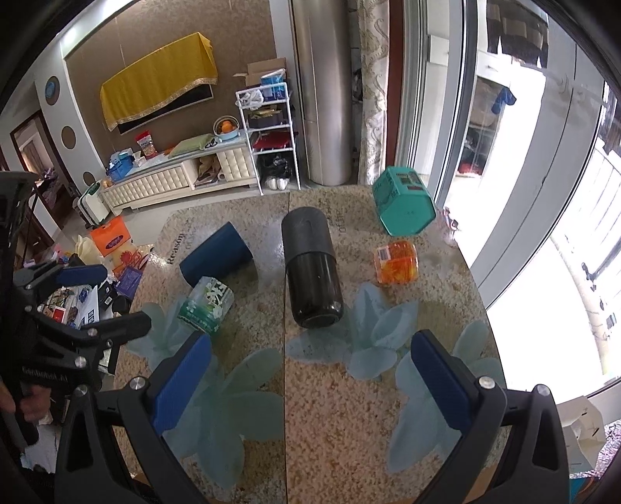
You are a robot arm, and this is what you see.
From this camera angle, which side of the dark blue cup located at (x=217, y=258) should you search to find the tall black cup located at (x=311, y=268): right or left?
right
Working leftmost-first in the camera view, which should be grasped before the other, the tall black cup located at (x=311, y=268) or the dark blue cup located at (x=217, y=258)?
the dark blue cup
